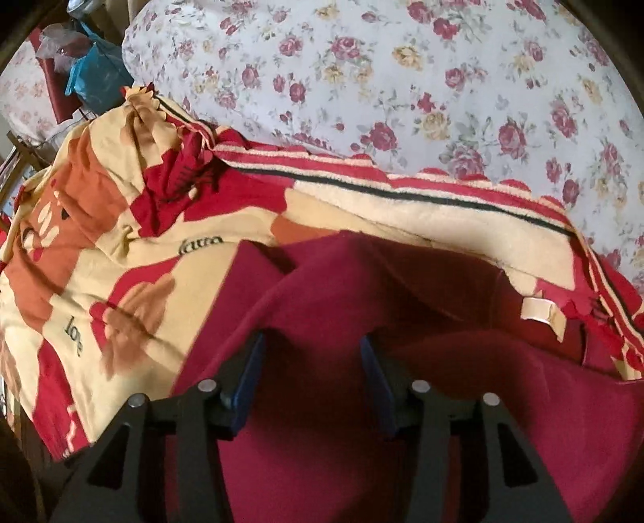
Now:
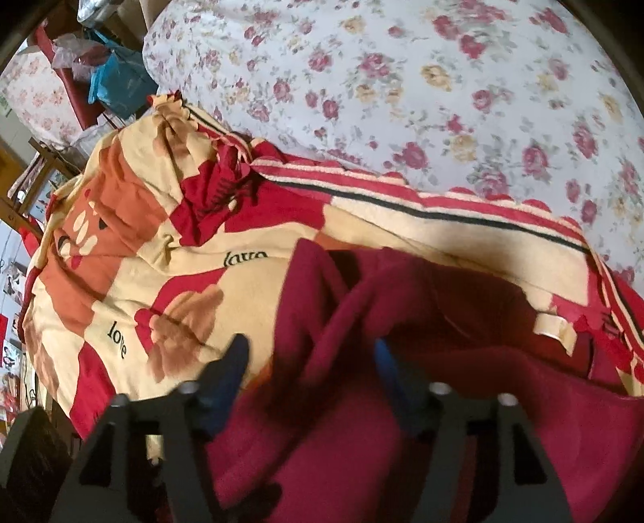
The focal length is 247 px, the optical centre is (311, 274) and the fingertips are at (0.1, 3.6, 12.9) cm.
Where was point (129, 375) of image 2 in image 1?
[83, 374]
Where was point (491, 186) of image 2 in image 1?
[465, 166]
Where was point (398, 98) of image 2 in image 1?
[367, 79]
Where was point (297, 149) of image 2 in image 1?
[262, 135]
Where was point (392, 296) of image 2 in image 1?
[361, 280]
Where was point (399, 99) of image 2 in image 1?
[368, 79]
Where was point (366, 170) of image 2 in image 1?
[332, 154]
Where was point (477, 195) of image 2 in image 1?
[450, 176]
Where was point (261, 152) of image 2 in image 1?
[224, 138]
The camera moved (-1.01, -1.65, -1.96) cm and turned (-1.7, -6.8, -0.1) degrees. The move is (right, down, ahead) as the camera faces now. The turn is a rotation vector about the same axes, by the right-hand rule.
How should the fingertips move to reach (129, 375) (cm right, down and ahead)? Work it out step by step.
Match in image 1: (83, 374)
Lens distortion: too large to triangulate
Depth ≈ 20.9 cm
Right of the camera ≈ -21.0 cm
Down from the camera ≈ 11.7 cm
From the fingertips = (right, down, depth) - fingertips = (-21.0, 11.7, 20.9) - (0.1, 3.6, 12.9) = (-21.1, 8.1, 8.0) cm
Between the fingers? no
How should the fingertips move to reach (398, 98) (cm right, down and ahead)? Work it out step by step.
Match in image 1: (367, 79)
Lens distortion: too large to triangulate
Depth ≈ 16.4 cm
Right of the camera ≈ 7.6 cm
Down from the camera ≈ -15.3 cm
From the fingertips = (right, down, depth) - fingertips = (7.6, -15.3, 16.4) - (0.1, 3.6, 12.9) = (7.5, -18.9, 3.5) cm
Between the fingers? no
